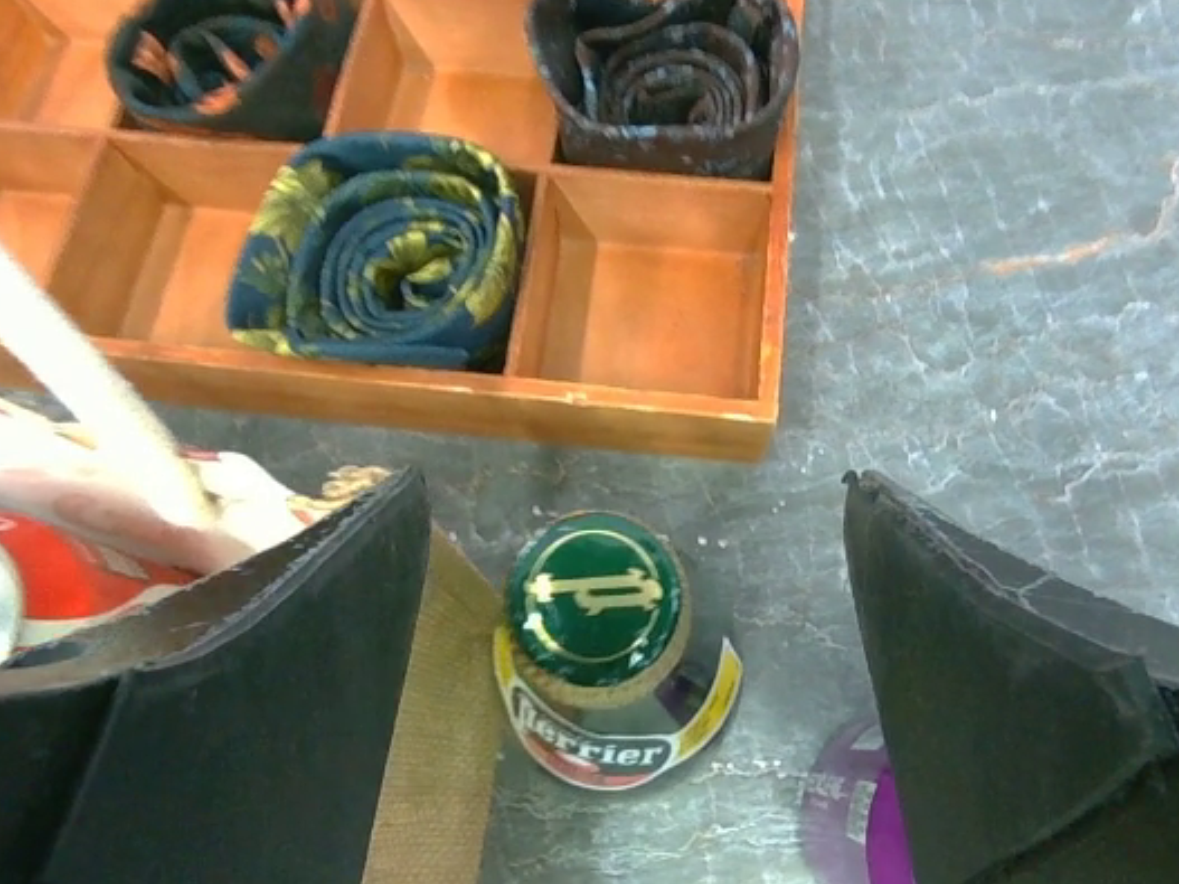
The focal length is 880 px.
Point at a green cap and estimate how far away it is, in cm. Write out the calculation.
Position in the image: (596, 600)
Edge pixels: (506, 602), (687, 602)
Apparent span = 687 − 506 = 181 px
Real span ≈ 2.6 cm
Depth = focal length × real span ÷ apparent span = 880 × 2.6 ÷ 181 = 12.6 cm
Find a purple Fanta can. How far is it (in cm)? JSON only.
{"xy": [855, 842], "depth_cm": 19.9}
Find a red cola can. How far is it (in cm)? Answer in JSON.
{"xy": [14, 585], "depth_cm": 19.4}
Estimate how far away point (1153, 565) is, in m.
0.308
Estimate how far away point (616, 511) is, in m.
0.317
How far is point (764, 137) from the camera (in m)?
0.301
